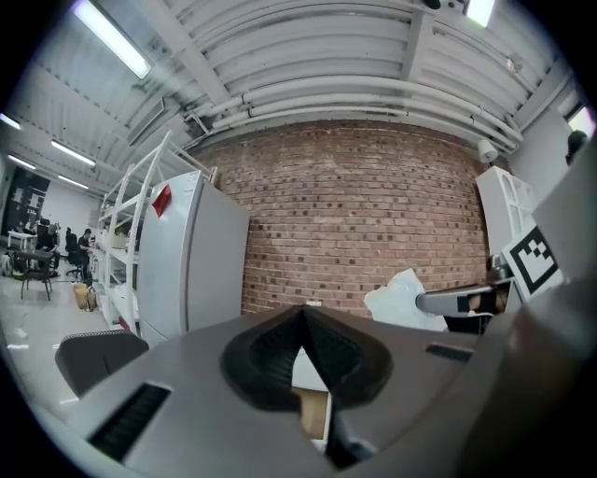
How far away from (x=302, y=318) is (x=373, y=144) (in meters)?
1.469

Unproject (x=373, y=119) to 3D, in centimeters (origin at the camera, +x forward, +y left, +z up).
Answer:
(108.2, -76.5, 122.7)

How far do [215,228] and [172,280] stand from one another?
35.1 cm

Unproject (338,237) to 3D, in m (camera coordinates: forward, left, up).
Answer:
(0.977, -0.278, 0.006)

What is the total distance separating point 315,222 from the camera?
1025mm

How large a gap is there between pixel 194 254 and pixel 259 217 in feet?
2.057

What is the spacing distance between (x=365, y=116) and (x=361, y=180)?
32.97 inches

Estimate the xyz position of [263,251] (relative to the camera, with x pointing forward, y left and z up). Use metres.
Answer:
(1.067, 0.275, -0.102)

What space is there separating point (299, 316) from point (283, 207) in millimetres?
1051

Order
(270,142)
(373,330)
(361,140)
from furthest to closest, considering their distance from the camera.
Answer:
1. (270,142)
2. (361,140)
3. (373,330)

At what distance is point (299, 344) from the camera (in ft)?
0.317

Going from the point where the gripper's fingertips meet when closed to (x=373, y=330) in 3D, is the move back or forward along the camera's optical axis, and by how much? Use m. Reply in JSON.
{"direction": "back", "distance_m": 0.046}

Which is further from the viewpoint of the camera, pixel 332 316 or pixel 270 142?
pixel 270 142

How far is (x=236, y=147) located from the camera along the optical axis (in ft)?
4.389

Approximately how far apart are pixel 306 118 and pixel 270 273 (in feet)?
5.131

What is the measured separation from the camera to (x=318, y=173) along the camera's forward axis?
3.573 ft

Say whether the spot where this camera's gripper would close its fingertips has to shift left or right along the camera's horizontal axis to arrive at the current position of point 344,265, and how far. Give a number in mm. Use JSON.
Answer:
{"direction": "right", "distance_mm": 308}

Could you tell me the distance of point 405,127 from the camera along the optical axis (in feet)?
3.296

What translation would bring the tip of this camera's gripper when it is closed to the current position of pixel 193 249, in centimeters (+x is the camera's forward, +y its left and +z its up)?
(46.0, 50.3, 0.0)

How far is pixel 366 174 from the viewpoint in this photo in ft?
3.313

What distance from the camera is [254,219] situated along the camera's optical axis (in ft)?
3.706

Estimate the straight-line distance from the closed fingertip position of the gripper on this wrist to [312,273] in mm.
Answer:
886

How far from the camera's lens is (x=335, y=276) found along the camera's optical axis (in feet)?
3.071

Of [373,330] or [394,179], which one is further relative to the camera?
[394,179]

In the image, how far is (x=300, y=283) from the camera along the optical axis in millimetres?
974

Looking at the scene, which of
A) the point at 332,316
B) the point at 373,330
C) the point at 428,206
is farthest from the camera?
the point at 428,206

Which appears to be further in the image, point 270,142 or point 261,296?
point 270,142
